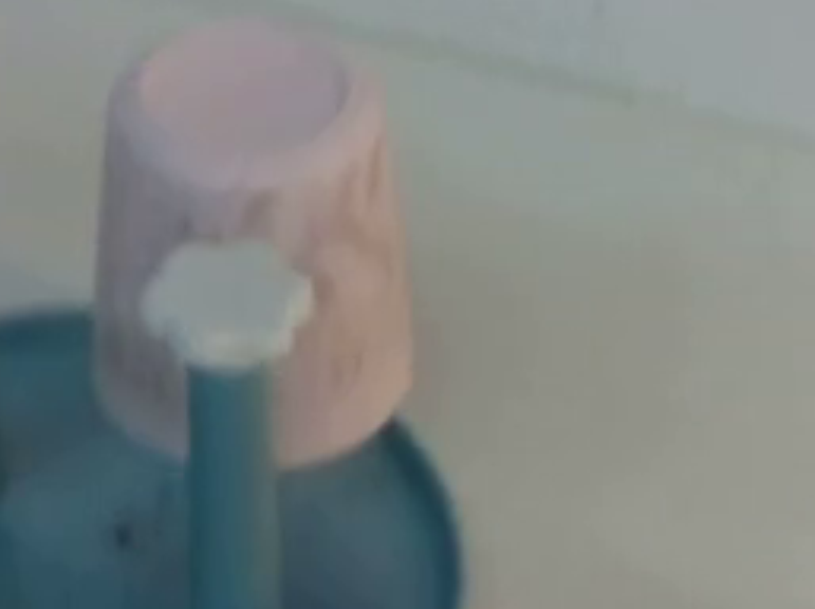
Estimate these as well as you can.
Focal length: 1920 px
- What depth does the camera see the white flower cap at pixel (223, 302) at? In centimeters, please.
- approx. 36.4 cm
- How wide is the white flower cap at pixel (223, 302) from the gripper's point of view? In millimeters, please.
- approx. 32 mm
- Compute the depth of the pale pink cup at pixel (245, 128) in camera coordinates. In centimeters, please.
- approx. 38.9 cm
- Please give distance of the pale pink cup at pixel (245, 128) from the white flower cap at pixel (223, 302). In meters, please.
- approx. 0.045 m
